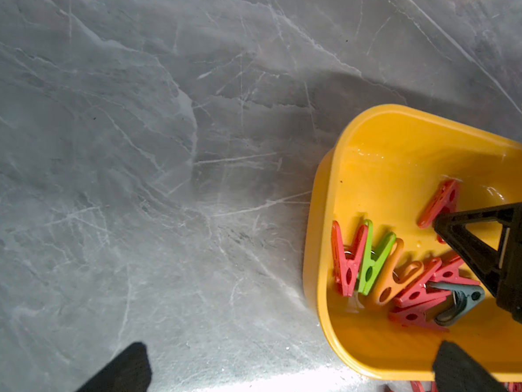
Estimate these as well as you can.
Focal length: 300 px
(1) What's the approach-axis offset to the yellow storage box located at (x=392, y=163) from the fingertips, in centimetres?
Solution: Approximately 18.3 centimetres.
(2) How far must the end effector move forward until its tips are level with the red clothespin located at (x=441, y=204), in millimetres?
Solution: Approximately 172 millimetres.
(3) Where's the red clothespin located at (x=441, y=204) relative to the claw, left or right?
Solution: Right.
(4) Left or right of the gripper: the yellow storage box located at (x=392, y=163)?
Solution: Right.
